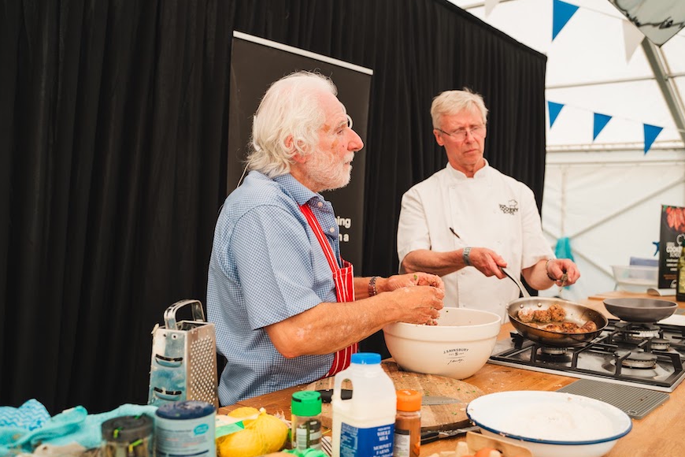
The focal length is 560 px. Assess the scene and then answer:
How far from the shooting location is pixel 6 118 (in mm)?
2052

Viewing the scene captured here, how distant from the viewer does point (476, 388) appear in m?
1.49

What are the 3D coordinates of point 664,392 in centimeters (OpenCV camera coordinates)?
(94, 48, 162)

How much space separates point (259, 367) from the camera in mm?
1615

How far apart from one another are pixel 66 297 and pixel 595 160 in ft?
27.6

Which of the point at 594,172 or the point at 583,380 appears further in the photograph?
the point at 594,172

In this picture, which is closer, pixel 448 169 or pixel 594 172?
pixel 448 169

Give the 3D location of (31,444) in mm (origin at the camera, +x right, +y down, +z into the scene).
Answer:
(-445, 310, 816)

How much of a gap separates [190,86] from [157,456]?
87.8 inches

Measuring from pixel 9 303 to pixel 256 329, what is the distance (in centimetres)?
121

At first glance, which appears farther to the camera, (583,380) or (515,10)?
(515,10)

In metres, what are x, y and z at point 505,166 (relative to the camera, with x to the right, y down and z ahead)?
(1.57, -0.60, 5.40)

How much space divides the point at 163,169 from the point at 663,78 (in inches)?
240

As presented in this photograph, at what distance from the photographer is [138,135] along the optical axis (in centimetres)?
251

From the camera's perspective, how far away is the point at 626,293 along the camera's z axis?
170 inches

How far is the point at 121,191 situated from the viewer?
8.30 ft

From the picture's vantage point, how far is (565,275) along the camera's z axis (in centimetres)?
268

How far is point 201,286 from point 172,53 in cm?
115

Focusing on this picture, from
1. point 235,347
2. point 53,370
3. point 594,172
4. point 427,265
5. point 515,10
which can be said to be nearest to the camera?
point 235,347

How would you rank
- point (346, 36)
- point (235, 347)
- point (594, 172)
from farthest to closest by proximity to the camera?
point (594, 172) > point (346, 36) > point (235, 347)

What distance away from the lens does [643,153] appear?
8387 millimetres

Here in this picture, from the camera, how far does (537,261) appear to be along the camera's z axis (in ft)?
10.7

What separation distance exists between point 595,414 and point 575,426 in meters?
0.10
